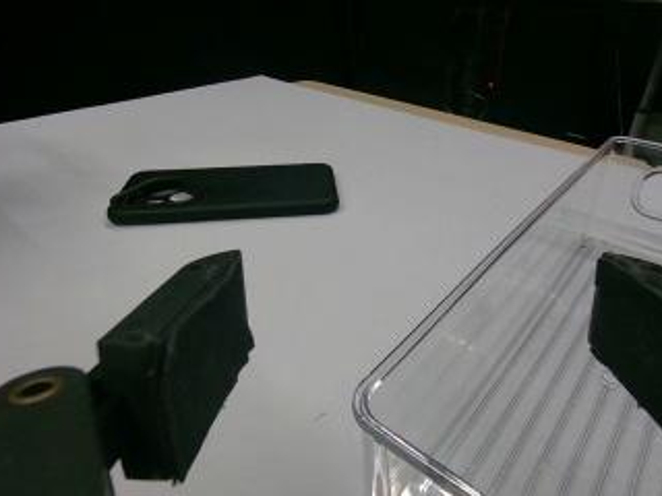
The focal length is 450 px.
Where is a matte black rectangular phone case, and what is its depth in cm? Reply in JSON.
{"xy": [178, 195], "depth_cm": 34.5}
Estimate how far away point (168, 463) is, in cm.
6.6
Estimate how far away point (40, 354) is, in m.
0.21
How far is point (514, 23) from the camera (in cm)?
189.9
